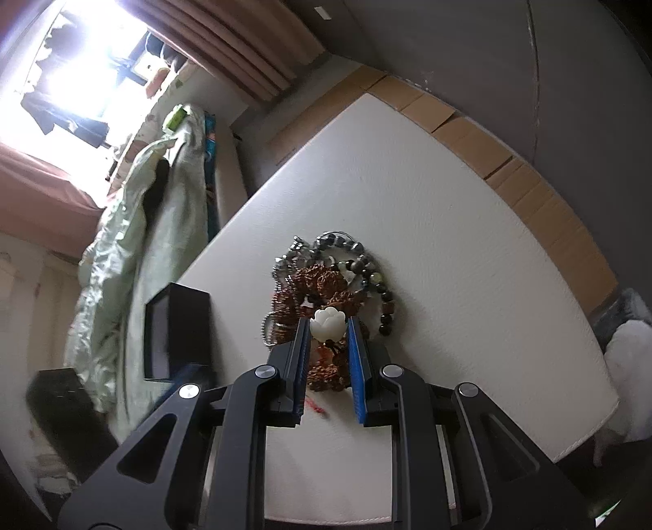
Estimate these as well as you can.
Guess how far the surface at column 196, row 109 is from the lens. (in mm) No need to be exact.
Answer: 1091
For this image, determine the depth of the surface at column 276, row 113. (in mm) No need to be exact.
Answer: 1303
If I'm looking through this camera, how far away is the white flower bead at column 327, row 324? (in mm) No need to be exact.
Answer: 136
depth from camera for the surface at column 209, row 146
(in mm) No need to be exact.
Answer: 937
How far is the surface at column 407, row 325 to the white flower bead at column 327, row 324? (in mm) No need to be exact.
Answer: 55
